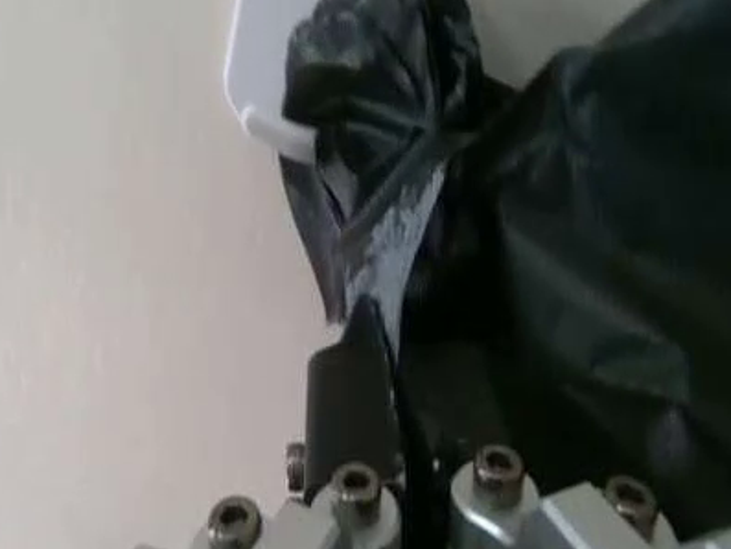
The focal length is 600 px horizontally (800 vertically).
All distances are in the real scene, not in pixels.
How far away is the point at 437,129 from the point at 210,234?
0.133 meters

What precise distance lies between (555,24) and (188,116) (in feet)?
0.428

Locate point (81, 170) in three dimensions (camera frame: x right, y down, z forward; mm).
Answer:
(-125, -35, 258)

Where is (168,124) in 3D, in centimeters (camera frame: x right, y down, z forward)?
(-7.6, -4.3, 22.9)

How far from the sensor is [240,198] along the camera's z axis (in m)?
0.229

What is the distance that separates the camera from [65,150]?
25.7 centimetres

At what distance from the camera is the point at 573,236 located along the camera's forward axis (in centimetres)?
13.9

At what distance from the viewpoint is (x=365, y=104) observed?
140mm

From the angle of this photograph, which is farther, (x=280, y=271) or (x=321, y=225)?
(x=280, y=271)

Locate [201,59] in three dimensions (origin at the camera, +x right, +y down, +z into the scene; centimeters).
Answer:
(-5.8, -5.7, 21.2)

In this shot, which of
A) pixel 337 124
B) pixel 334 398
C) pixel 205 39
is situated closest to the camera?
pixel 334 398

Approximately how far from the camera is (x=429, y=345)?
0.423 feet

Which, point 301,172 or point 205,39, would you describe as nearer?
point 301,172

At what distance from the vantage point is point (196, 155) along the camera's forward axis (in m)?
0.229

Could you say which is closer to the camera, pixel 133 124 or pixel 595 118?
pixel 595 118

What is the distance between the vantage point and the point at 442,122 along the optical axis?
0.137 meters

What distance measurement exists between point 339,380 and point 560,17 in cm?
9.7

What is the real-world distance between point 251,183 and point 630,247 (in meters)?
0.134

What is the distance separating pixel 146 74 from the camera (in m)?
0.225

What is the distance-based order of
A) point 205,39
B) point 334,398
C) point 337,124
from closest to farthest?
point 334,398
point 337,124
point 205,39

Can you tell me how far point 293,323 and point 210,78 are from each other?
77 millimetres

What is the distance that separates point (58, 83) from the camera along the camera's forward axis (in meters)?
0.244

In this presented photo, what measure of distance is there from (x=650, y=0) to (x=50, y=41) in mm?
214
